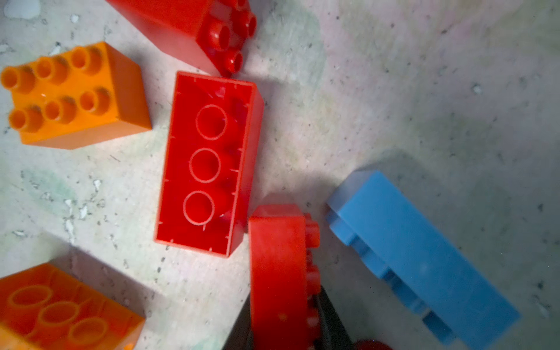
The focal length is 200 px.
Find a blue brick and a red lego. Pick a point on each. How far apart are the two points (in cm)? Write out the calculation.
Blue brick: at (374, 219), depth ~ 6.4 cm
Red lego: at (208, 181), depth ~ 7.8 cm
Offset across the image ~ 6.0 cm
Depth offset = 7.8 - 6.4 = 1.4 cm
Total distance = sqrt(offset across the image**2 + depth offset**2) = sqrt(6.0**2 + 1.4**2) = 6.2 cm
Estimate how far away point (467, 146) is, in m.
0.091
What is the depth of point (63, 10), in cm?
10.4
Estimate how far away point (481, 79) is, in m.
0.090
